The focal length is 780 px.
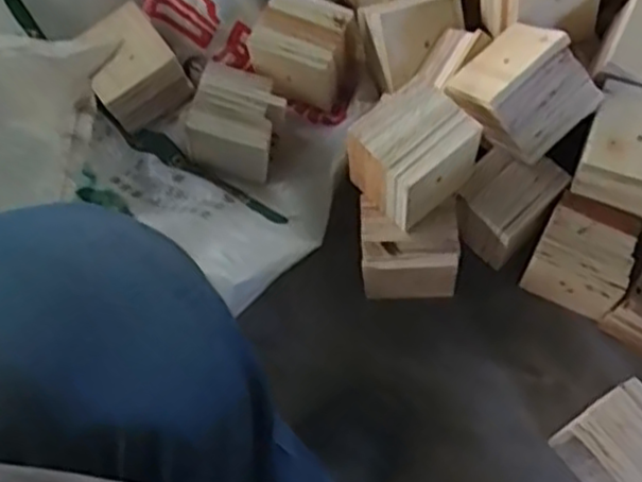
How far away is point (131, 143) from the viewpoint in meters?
1.025

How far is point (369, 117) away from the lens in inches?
28.31

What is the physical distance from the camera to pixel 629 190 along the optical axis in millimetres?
725

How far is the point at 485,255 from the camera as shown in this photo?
2.695ft

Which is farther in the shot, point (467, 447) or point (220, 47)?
point (220, 47)

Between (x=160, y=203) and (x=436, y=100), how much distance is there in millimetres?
339

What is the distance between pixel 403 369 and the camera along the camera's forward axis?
818mm

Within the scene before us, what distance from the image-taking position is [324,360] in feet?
2.612

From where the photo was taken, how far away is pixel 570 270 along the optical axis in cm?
75.2

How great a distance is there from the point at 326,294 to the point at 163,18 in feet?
1.608

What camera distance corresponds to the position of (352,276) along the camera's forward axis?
84.1cm

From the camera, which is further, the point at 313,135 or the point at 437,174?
the point at 313,135

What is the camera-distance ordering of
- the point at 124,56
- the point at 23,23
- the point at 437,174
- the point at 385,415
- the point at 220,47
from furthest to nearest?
the point at 23,23 > the point at 220,47 > the point at 124,56 > the point at 385,415 > the point at 437,174

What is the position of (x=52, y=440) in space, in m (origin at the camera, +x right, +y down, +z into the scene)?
(-0.099, 0.074, 0.293)

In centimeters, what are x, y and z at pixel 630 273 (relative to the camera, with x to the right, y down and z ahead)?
(29.5, 3.1, 73.2)

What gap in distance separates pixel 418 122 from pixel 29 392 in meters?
0.500

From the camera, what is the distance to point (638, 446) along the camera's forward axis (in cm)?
67.4

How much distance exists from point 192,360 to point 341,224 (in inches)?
20.65

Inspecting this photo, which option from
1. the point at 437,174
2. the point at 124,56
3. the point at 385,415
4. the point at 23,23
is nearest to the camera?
the point at 437,174

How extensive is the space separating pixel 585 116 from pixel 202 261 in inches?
15.56

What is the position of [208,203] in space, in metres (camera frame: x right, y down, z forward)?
(-0.124, -0.042, 0.869)

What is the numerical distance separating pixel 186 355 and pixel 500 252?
53.8 cm

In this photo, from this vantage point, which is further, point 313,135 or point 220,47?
point 220,47
